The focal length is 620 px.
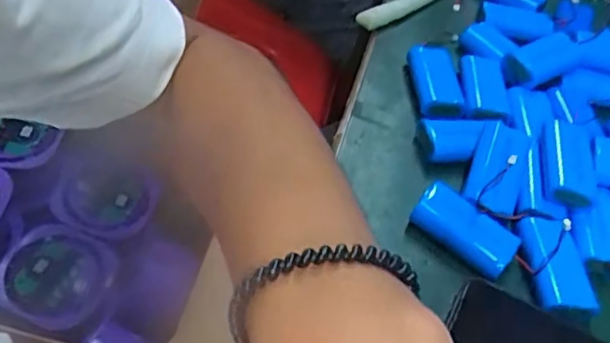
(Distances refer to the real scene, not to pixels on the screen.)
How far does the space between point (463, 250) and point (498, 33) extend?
24.0 centimetres

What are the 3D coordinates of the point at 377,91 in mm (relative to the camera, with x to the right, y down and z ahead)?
(57, -63, 489)

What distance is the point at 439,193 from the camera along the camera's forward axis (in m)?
0.40

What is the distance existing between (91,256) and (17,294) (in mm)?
108

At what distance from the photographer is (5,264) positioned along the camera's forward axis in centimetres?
84.7

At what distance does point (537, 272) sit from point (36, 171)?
0.71 metres

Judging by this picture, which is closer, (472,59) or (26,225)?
(472,59)

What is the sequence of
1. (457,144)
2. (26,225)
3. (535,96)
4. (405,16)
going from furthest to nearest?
1. (26,225)
2. (405,16)
3. (535,96)
4. (457,144)

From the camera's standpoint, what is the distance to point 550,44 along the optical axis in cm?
51.2

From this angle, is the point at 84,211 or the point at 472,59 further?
the point at 84,211

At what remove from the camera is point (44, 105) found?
0.29 metres

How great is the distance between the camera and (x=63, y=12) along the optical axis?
0.26 meters

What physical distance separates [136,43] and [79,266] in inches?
26.21

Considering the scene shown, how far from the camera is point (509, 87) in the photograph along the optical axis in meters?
0.50

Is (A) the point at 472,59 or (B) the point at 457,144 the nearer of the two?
(B) the point at 457,144

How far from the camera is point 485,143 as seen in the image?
17.16 inches

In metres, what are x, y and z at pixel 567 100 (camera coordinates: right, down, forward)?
(0.220, -0.060, 0.523)

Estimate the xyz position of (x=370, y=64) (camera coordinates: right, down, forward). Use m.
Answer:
(0.053, -0.086, 0.504)

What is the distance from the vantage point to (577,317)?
0.38m

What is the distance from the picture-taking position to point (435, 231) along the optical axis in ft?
1.28

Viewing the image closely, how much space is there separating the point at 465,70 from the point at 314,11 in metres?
0.47

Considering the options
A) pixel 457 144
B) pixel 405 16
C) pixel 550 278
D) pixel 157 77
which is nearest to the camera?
pixel 157 77

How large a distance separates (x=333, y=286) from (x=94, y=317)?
749 mm
